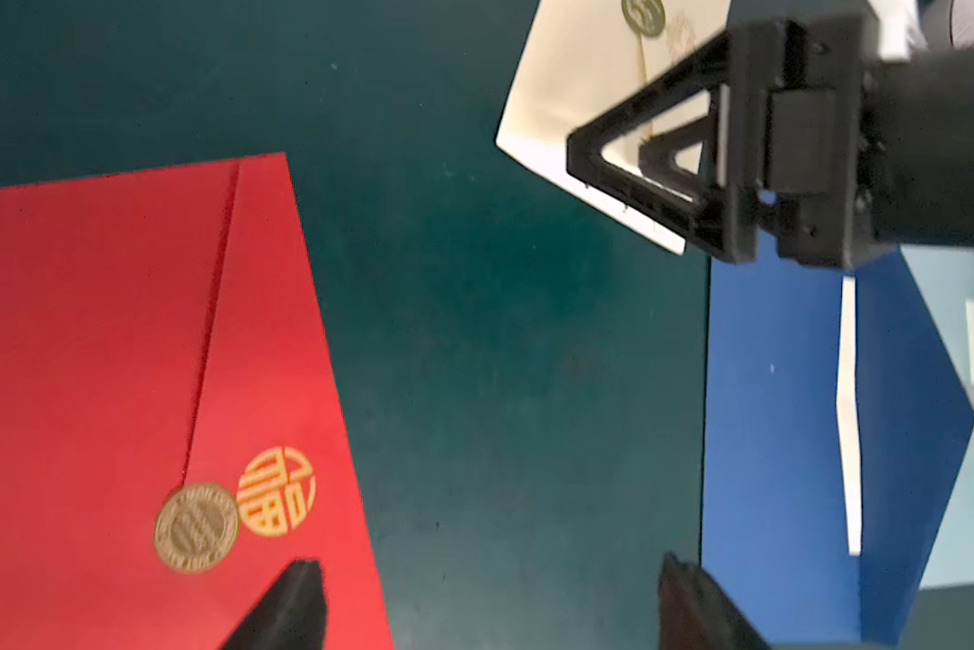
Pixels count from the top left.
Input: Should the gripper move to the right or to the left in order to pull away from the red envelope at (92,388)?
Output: Right.
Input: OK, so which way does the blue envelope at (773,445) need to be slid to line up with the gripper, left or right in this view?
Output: Left.
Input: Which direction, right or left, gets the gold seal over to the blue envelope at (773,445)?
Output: Right.
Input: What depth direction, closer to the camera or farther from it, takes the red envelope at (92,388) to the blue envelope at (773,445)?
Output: Farther.
